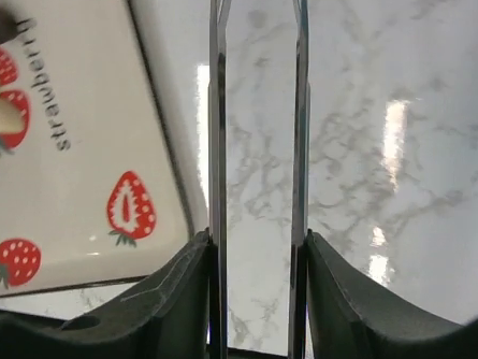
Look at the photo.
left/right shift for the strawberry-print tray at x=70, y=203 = left by 17 cm
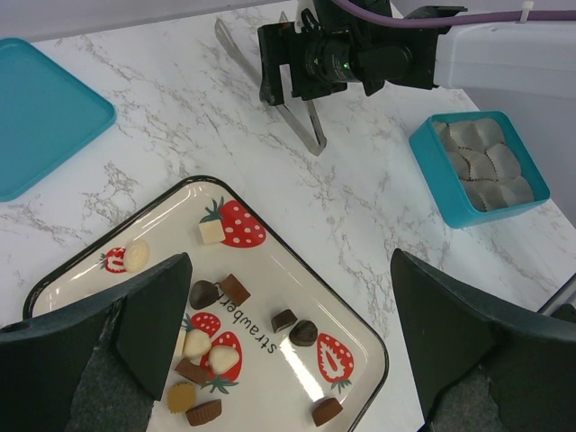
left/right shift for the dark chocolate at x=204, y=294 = left by 10 cm
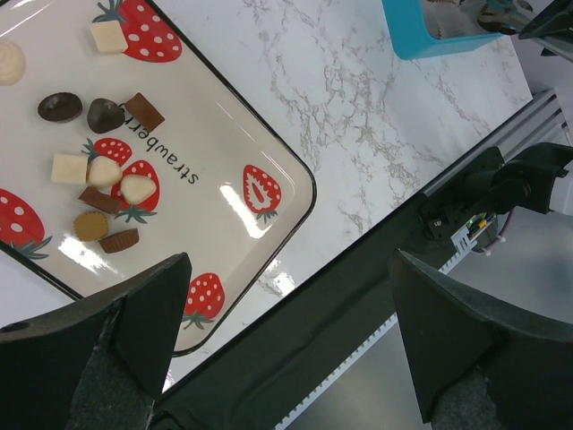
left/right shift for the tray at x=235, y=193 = left by 6 cm
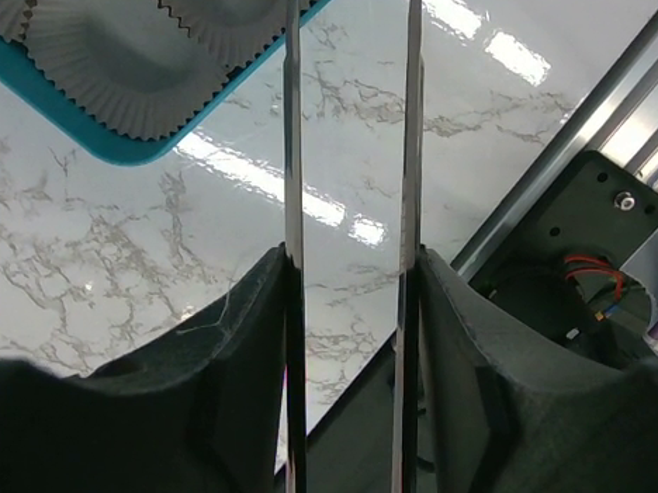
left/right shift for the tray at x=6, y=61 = left by 13 cm
